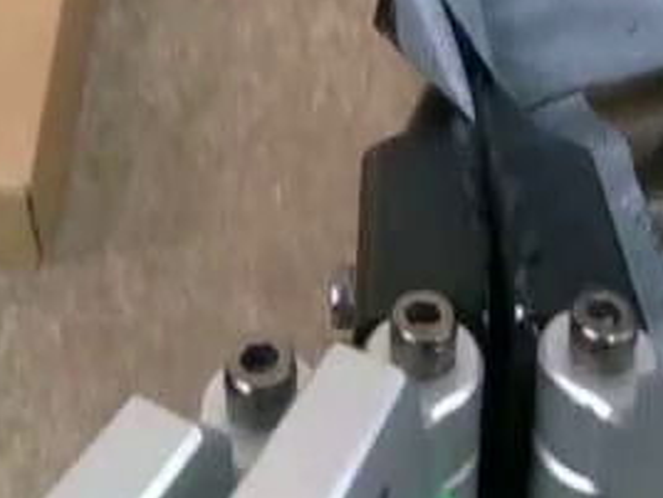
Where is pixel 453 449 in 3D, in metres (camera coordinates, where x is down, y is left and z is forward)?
(0.017, -0.014, 0.092)

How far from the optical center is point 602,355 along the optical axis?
0.089 meters

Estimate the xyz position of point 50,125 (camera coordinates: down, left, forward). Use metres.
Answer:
(-0.035, 0.104, 0.306)

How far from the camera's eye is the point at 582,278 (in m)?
0.101

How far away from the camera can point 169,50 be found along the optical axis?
375 mm

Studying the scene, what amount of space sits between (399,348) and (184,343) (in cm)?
25.5

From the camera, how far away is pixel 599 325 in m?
0.090

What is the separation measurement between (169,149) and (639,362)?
0.963 feet

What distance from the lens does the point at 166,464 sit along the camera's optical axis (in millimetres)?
78

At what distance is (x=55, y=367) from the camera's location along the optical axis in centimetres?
32.5

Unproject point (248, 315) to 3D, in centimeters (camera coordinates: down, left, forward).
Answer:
(2.0, 3.3, 34.7)

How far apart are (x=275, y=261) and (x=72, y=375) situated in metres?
0.088

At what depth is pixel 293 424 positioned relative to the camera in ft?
0.257

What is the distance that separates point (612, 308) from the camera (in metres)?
0.093

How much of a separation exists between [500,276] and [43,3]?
24.5 cm

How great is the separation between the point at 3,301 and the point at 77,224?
3.6 centimetres

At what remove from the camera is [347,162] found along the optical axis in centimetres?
37.9
